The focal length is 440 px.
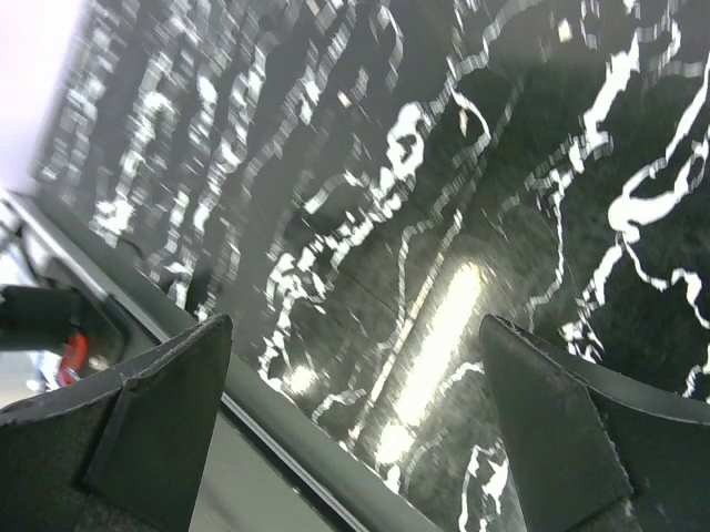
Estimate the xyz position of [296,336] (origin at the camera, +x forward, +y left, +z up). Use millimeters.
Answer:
(287, 41, -43)

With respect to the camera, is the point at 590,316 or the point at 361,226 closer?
the point at 590,316

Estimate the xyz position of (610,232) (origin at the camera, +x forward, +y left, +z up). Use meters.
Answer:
(0.195, -0.114, 0.017)

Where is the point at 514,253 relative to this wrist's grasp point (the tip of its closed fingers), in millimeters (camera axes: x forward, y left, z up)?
(68, -79, 28)

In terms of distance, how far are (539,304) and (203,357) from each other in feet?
0.511

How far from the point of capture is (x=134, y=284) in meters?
0.406

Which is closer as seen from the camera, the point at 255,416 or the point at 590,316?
the point at 590,316

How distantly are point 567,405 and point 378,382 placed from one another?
0.167 m

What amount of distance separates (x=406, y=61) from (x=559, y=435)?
242mm

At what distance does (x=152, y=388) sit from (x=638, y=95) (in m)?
0.227

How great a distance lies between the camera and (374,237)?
264 millimetres

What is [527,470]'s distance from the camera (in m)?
0.110

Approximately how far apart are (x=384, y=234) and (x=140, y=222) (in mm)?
269

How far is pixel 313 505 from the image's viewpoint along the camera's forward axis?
0.261 meters

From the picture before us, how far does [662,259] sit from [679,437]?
0.154 m

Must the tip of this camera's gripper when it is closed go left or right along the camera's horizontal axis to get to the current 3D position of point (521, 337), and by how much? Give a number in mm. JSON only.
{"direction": "right", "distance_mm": 46}

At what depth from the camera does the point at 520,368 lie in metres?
0.114

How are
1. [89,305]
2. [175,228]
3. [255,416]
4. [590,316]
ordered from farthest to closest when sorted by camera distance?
[89,305] → [175,228] → [255,416] → [590,316]

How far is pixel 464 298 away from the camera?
22.8 centimetres

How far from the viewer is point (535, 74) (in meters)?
0.224

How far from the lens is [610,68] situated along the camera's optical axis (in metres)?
0.204

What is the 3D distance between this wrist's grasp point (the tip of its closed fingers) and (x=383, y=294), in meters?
0.107

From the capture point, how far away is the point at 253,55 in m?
0.351

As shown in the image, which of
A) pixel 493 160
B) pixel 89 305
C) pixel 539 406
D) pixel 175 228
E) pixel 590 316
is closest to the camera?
pixel 539 406

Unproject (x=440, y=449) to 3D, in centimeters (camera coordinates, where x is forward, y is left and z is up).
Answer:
(22.4, -4.2, -9.2)

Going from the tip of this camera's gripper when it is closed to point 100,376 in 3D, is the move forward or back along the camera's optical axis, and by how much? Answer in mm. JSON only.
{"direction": "back", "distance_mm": 55}

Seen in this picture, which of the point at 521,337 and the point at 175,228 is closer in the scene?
the point at 521,337
